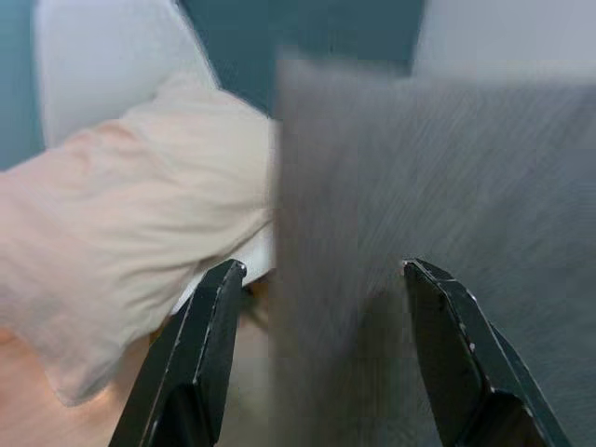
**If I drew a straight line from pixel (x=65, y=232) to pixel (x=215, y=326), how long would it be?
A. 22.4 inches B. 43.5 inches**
A.

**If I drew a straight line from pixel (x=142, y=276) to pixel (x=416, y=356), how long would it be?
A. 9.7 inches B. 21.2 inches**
B.

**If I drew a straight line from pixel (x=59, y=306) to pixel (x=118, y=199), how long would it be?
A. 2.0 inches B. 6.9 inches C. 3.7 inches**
B.

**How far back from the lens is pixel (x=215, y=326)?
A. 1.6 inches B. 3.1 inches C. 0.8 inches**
B.

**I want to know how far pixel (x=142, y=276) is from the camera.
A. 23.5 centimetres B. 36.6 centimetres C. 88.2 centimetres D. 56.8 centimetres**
D.

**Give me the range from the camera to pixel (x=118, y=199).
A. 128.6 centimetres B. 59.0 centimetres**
B.

